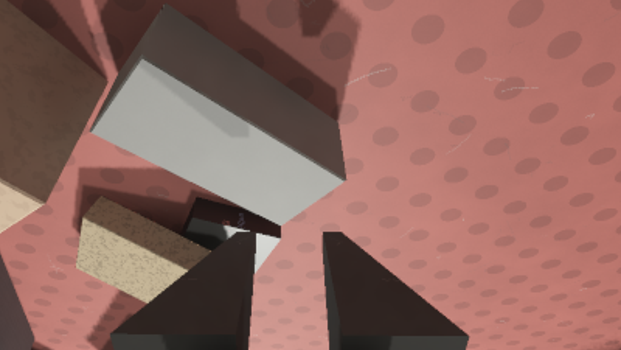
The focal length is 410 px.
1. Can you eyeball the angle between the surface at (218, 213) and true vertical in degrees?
approx. 1 degree
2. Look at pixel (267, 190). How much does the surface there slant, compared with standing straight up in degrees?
approx. 90 degrees
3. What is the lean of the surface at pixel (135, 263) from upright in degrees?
approx. 74 degrees
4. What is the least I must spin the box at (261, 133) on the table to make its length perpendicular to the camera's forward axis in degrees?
approx. 43 degrees
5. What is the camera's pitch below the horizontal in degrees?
approx. 42 degrees
